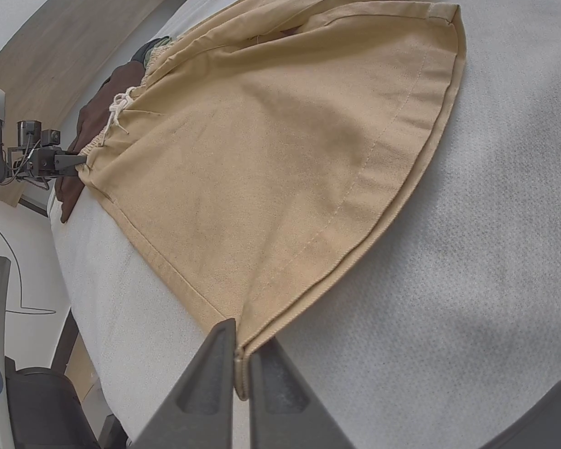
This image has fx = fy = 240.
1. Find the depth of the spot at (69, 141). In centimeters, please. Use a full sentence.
The depth of the spot at (69, 141) is 65.0 cm.
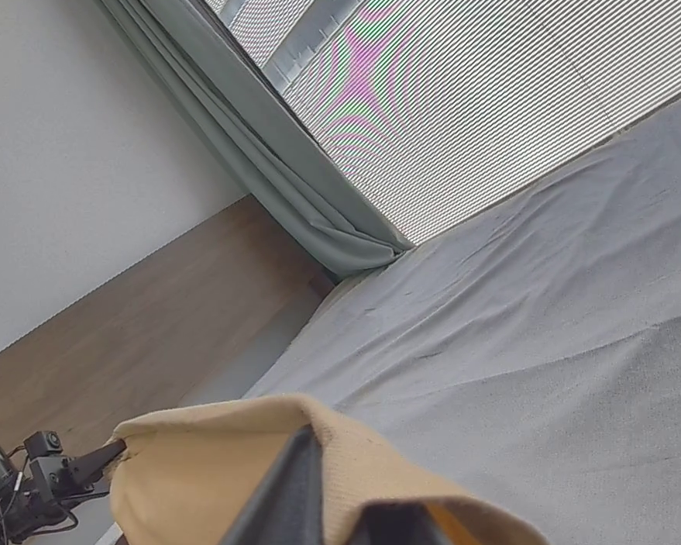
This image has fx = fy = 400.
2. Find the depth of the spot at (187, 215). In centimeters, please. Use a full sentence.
The depth of the spot at (187, 215) is 126.9 cm.
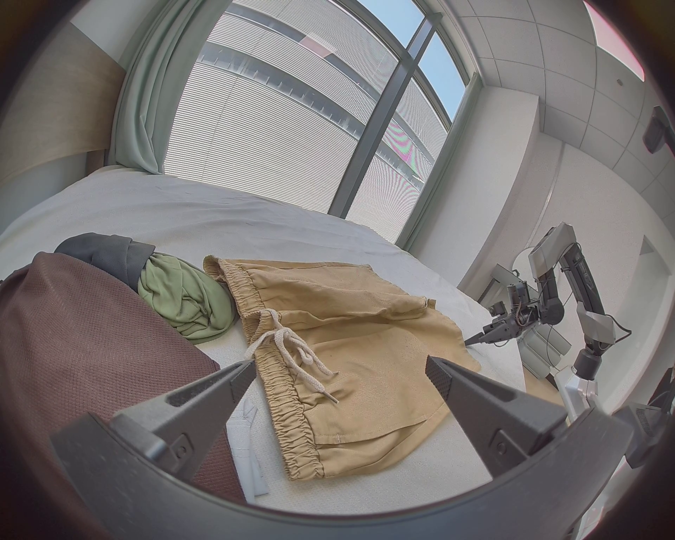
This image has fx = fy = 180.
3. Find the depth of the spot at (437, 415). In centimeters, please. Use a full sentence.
The depth of the spot at (437, 415) is 18.3 cm.
